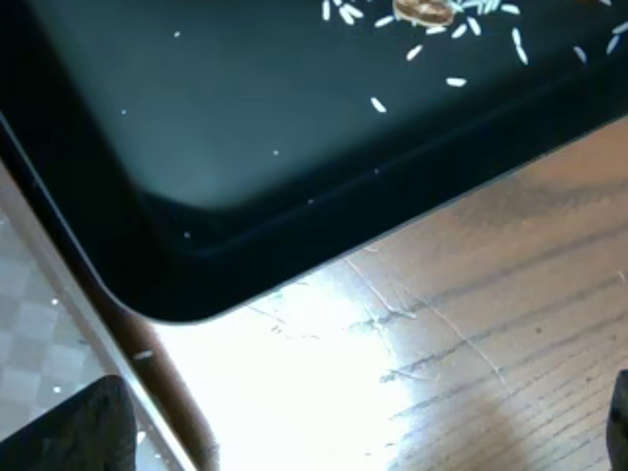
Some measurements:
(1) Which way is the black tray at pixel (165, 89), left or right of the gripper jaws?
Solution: left
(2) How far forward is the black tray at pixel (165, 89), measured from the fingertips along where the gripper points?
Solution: 0.134m
